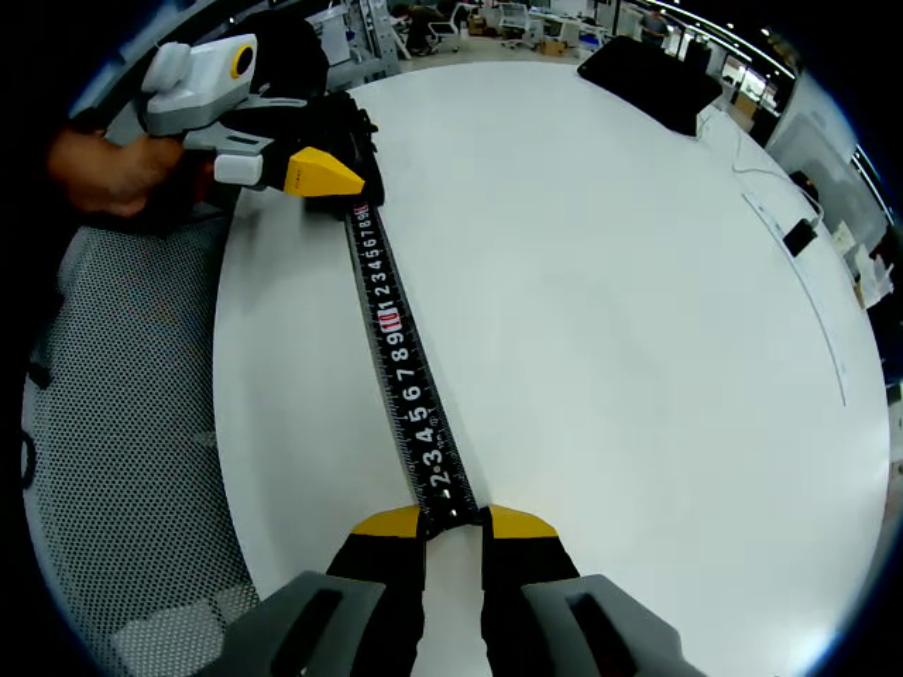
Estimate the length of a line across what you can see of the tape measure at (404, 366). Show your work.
True span ≈ 2.3 cm
Edge pixels: (376, 374), (427, 360)
Span in the image = sqrt((427 - 376)^2 + (374 - 360)^2) = 53 px
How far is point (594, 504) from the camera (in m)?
0.12
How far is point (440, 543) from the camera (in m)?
0.12
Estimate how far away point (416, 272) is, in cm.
16.8
